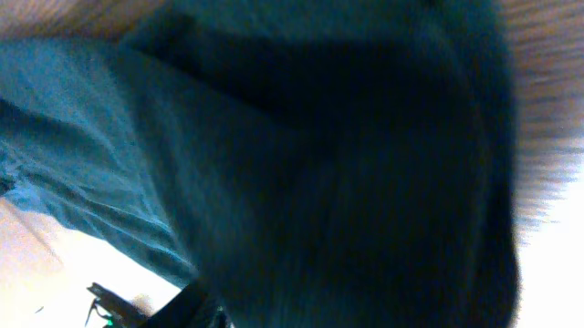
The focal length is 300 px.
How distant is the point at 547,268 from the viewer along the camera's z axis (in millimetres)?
63

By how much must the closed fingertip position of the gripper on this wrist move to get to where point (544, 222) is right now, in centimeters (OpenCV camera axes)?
(5.2, -2.3, -3.6)

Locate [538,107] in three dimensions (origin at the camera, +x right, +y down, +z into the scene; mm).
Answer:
(42, -9, 49)

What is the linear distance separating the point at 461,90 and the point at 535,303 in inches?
2.16

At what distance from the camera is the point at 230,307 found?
0.073 m

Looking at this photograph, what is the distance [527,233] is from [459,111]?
0.103ft

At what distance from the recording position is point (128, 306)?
0.525m

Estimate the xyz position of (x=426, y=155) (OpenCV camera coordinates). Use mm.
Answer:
(28, -2, 61)

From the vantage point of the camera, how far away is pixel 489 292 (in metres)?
0.069

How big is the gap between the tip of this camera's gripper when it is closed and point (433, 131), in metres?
0.062

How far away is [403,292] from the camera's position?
6.6 cm

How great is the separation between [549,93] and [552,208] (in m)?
0.024

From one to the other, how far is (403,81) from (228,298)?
2.52 inches

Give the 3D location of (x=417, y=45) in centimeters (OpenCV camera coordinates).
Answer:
(2.3, -2.1, 5.2)

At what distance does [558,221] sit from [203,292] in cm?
7.7

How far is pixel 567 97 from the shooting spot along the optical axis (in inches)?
1.85

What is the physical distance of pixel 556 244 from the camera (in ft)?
0.196

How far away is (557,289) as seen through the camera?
64mm

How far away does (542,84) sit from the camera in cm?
4.7
